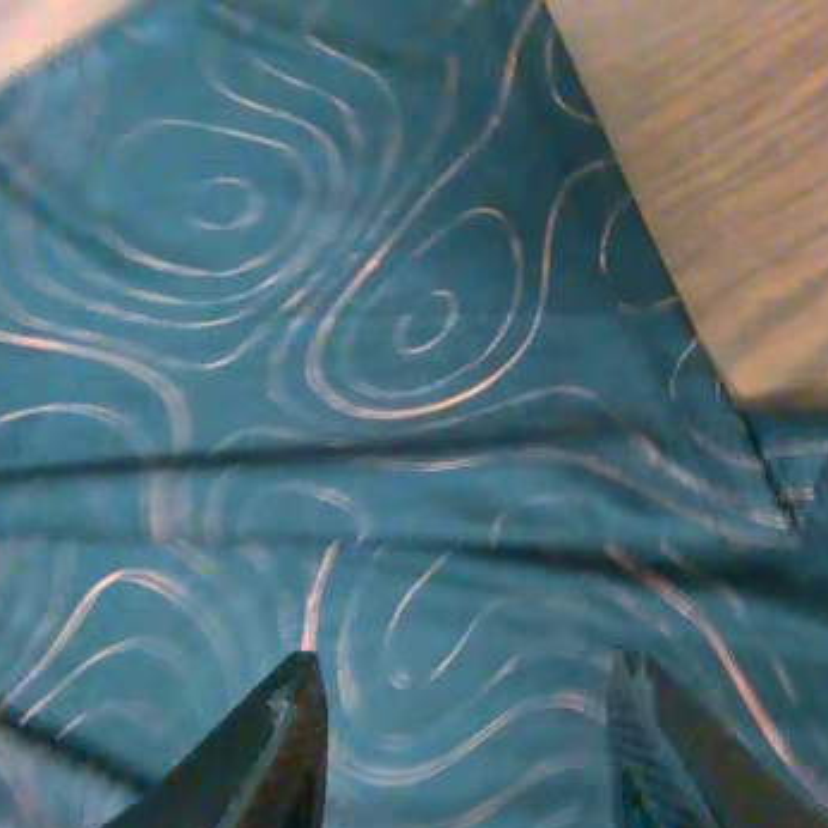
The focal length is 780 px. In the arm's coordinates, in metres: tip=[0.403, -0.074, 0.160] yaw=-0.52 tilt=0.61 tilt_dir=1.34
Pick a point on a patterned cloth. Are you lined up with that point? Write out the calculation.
Patterned cloth: at (211, 384)
Where the gripper would land if it went straight down: (562, 608)
Error right in the image ≈ -0.131 m
Error up in the image ≈ 0.080 m
Image right, in the arm's axes = (cos(yaw), sin(yaw)) = (cos(-0.52), sin(-0.52)) = (0.868, -0.497)
Image up, in the arm's axes = (-sin(yaw), cos(yaw)) = (0.497, 0.868)
Move = error right * image right + error up * image up = -0.131 * (0.868, -0.497) + 0.080 * (0.497, 0.868) = (-0.074, 0.135) m
Target = tip + move = (0.403, -0.074) + (-0.074, 0.135) = (0.329, 0.061) m
Distance to move = sqrt((-0.074)^2 + 0.135^2) = 0.154 m
Lined up (within 0.02 m)? 0.154 >= 0.02, so no
